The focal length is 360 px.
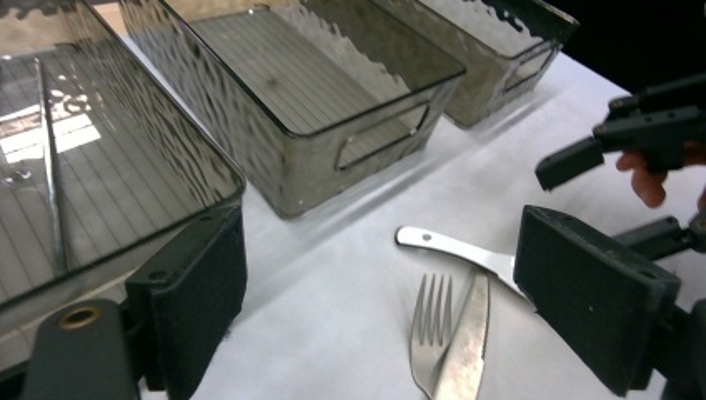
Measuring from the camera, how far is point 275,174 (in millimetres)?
212

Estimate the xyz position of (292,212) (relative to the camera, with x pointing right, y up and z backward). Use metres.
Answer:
(-0.039, -0.008, -0.232)

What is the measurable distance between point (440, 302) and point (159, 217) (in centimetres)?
18.0

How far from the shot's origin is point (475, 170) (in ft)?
1.011

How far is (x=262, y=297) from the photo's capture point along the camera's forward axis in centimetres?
20.4

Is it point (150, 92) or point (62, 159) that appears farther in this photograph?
point (62, 159)

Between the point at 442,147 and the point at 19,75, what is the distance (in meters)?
0.329

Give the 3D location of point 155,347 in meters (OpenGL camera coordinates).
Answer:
(-0.035, -0.026, -0.064)

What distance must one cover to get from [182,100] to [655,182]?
0.341 meters

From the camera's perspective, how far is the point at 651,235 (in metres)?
0.184

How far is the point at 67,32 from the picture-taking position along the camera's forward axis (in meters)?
0.286

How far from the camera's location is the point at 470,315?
0.219 meters

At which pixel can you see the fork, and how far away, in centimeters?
(433, 320), 21.7 centimeters

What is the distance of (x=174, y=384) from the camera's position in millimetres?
67

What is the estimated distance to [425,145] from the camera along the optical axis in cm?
31.5

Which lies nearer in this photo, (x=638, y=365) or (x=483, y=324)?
(x=638, y=365)

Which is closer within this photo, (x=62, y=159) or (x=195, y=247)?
(x=195, y=247)

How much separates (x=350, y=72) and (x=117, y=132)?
202 mm
